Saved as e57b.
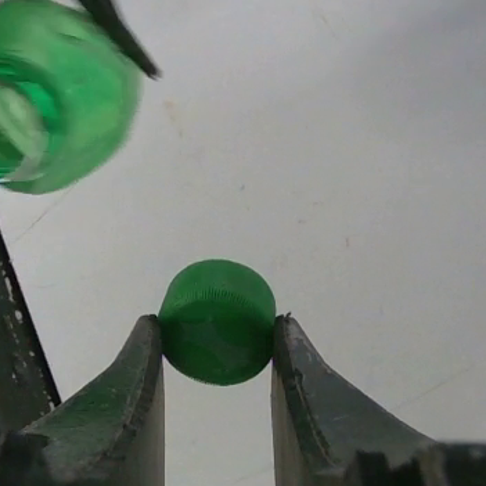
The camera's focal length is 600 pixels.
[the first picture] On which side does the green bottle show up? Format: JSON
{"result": "left"}
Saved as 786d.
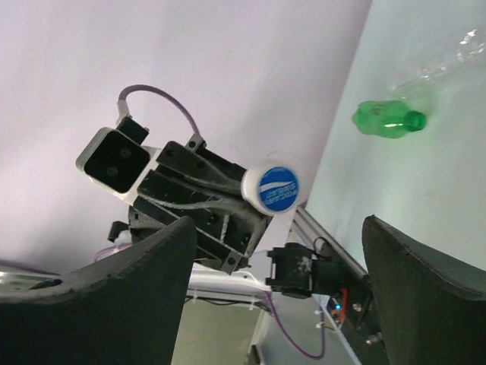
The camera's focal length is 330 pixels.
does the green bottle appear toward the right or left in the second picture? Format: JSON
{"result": "right"}
